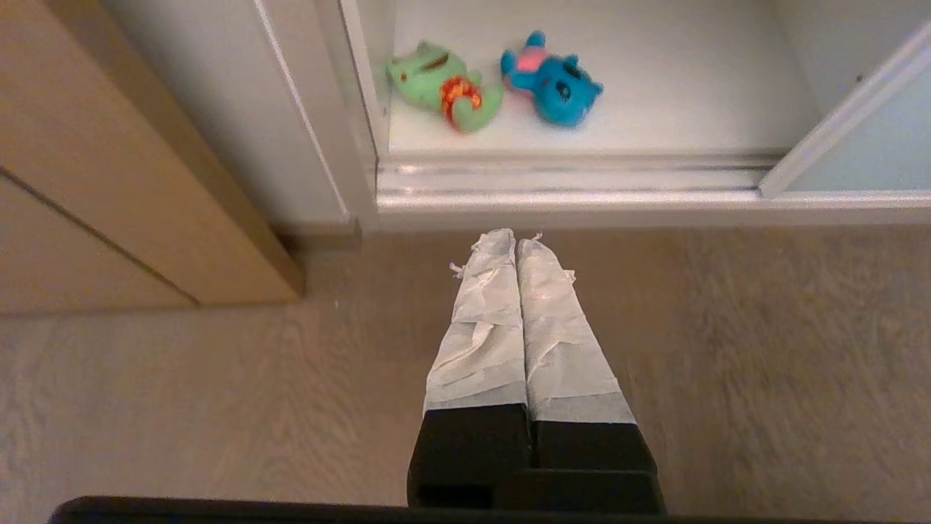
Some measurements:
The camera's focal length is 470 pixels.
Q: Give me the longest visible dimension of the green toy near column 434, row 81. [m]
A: 0.182 meters.
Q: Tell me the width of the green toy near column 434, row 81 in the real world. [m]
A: 0.099 meters.
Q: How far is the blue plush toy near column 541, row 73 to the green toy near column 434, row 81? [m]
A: 0.173 meters.
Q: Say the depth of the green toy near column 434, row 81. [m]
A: 0.757 meters.
